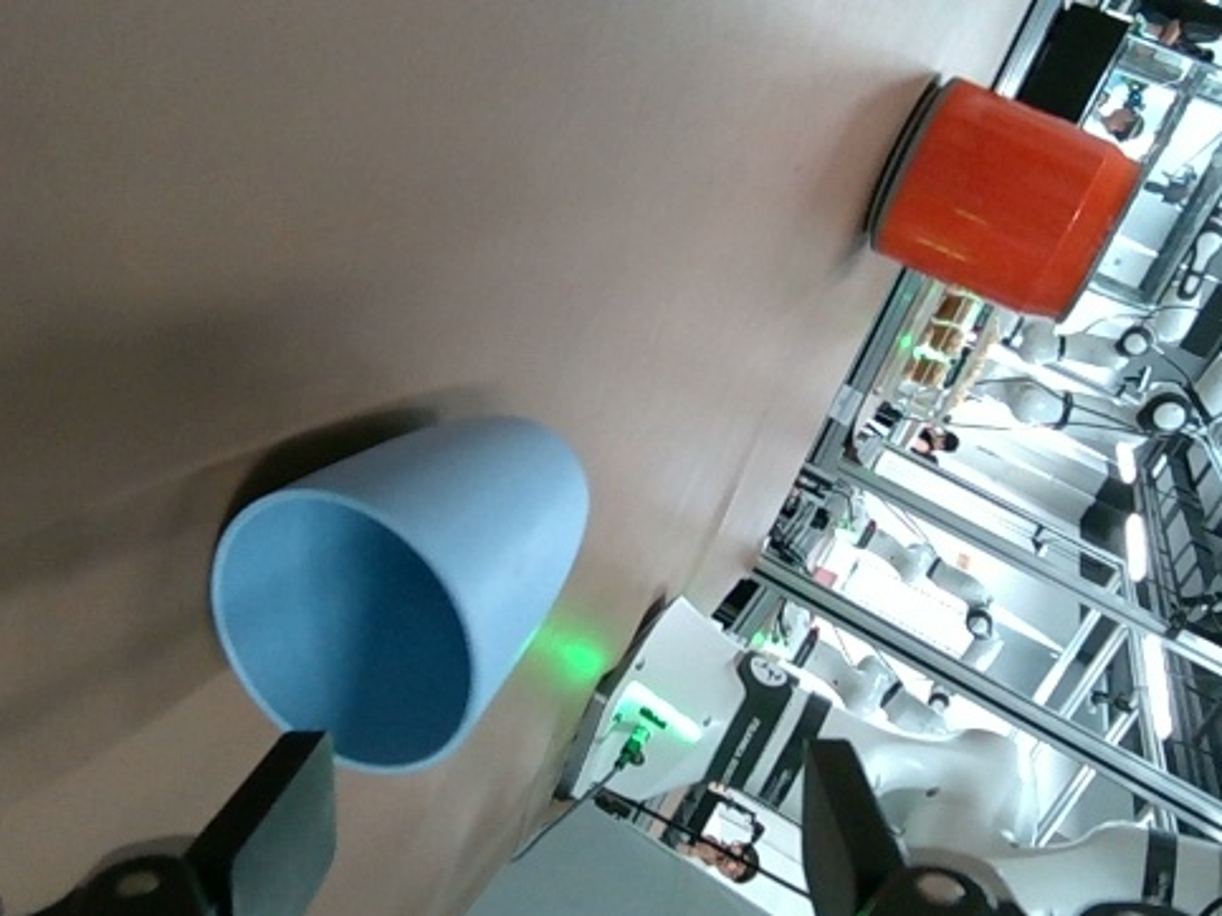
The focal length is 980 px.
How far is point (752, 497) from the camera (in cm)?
118.6
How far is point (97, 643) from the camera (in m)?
0.218
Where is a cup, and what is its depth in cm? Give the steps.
Location: (408, 593)
Edge pixels: (284, 726), (489, 419)
Apparent span = sqrt((489 - 284)**2 + (726 - 419)**2) = 369 px
Physical span ~ 10.4 cm
Depth = focal length * physical span / apparent span = 980 * 10.4 / 369 = 27.6 cm
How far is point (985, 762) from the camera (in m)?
0.882
